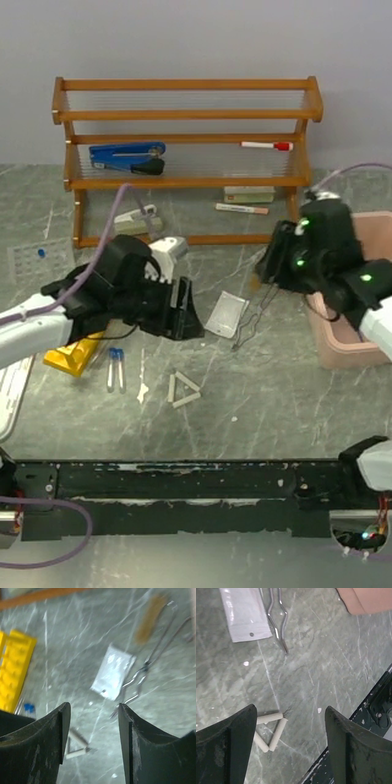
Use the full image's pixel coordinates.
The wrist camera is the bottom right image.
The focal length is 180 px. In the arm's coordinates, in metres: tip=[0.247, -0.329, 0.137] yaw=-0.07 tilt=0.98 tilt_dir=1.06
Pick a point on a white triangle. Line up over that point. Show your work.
White triangle: pixel (270, 729)
Going straight down, the gripper lands at: (246, 696)
Error right in the picture ≈ 0.039 m
Error up in the picture ≈ -0.054 m
Picture right, in the arm's axes = (cos(yaw), sin(yaw)) = (cos(-0.07), sin(-0.07)) = (0.998, -0.070)
Picture up, in the arm's axes = (-sin(yaw), cos(yaw)) = (0.070, 0.998)
Move = error right · picture right + error up · picture up = 0.039 · (0.998, -0.070) + (-0.054) · (0.070, 0.998) = (0.035, -0.057) m
Target = tip + move = (0.247, -0.329) + (0.035, -0.057) = (0.282, -0.386) m
Length of the move = √(0.035² + (-0.057)²) = 0.067 m
Lined up before the move (within 0.02 m)? 0.067 ≥ 0.02, so no
